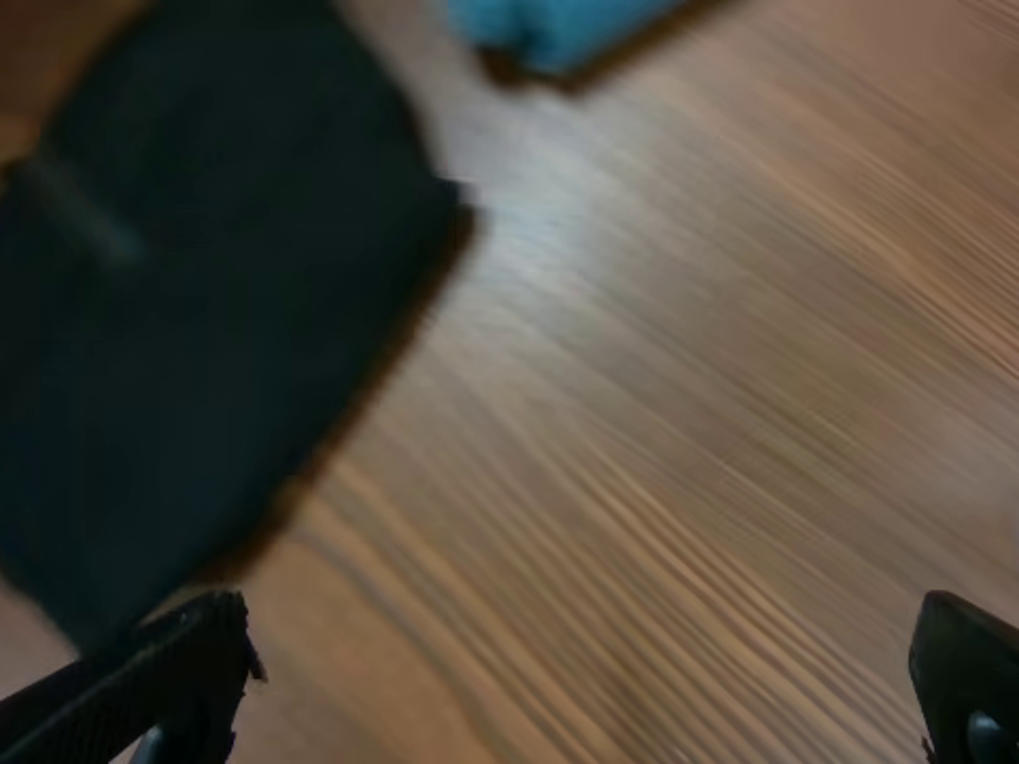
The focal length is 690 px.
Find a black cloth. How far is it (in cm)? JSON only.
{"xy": [139, 349], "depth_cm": 25.9}
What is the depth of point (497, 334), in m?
0.284
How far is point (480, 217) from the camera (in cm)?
28.8
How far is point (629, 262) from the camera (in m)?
0.279
